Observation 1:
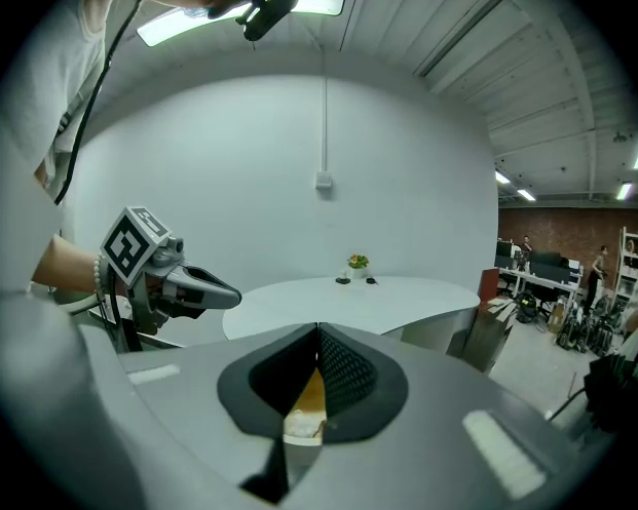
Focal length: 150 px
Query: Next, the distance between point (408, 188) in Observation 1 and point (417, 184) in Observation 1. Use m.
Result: 0.08 m
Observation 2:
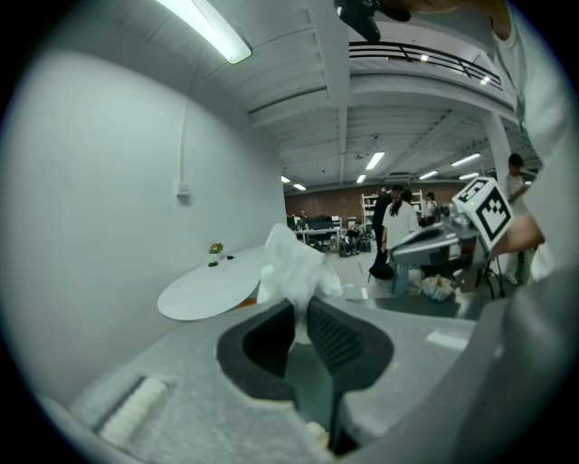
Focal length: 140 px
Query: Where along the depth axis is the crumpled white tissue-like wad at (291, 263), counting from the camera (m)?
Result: 0.10 m
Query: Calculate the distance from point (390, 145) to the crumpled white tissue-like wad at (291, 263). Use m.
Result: 4.02 m
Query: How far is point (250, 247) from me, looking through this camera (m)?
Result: 1.52 m
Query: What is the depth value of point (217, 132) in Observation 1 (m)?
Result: 0.74 m
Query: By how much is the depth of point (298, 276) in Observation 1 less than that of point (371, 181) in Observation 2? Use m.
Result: 3.61 m
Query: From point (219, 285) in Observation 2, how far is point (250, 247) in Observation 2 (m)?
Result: 0.92 m
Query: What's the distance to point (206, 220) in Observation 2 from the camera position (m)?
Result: 1.00 m
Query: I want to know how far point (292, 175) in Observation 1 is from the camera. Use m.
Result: 0.84 m
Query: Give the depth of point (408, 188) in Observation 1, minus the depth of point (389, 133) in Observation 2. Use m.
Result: -1.19 m
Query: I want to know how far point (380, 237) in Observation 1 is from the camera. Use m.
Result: 0.94 m
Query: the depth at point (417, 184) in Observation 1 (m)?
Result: 0.91 m
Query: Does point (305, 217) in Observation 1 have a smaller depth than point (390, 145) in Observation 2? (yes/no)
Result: Yes
